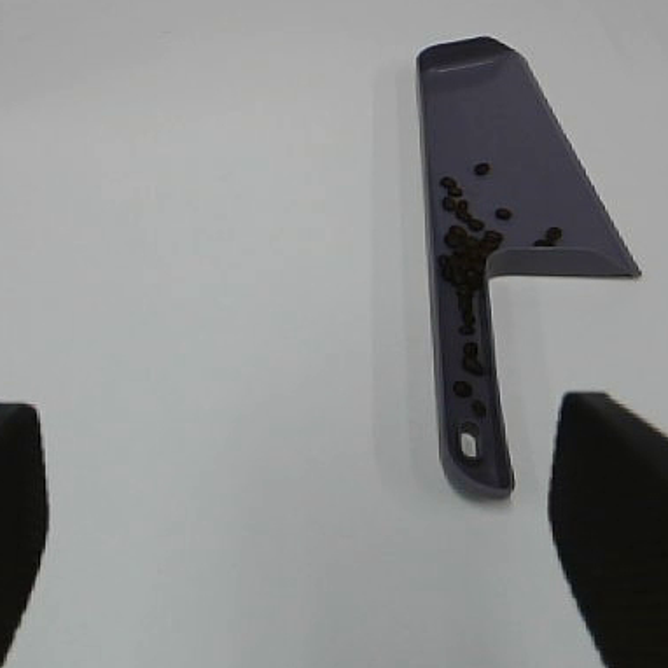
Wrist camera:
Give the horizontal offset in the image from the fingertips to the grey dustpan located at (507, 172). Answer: right 0.135 m
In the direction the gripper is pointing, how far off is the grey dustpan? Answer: 0.398 m
